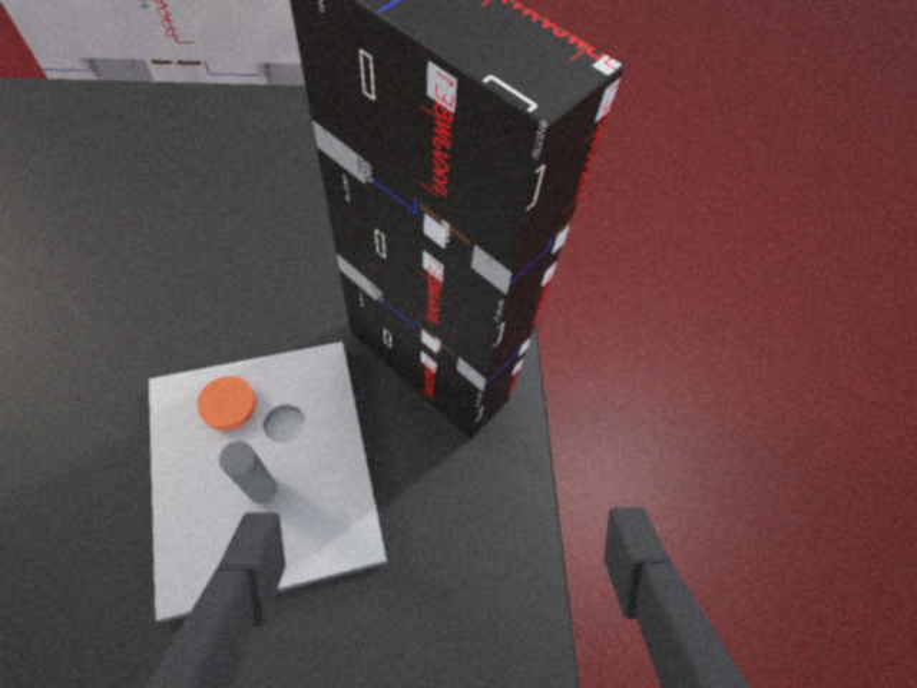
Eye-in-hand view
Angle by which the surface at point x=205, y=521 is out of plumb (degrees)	90
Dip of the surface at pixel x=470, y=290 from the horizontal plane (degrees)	90
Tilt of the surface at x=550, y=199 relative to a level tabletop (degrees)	90
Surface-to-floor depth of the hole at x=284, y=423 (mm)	9
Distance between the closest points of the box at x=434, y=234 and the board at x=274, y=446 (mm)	12
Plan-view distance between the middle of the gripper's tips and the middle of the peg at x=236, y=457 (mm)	123
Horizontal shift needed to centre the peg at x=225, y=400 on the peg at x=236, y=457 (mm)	61
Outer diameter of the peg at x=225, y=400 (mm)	35
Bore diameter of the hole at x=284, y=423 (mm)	26
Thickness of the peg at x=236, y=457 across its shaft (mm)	18
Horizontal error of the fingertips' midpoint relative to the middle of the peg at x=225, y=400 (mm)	181
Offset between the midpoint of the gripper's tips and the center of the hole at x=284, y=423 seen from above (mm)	147
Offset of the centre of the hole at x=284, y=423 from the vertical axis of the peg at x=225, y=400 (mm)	39
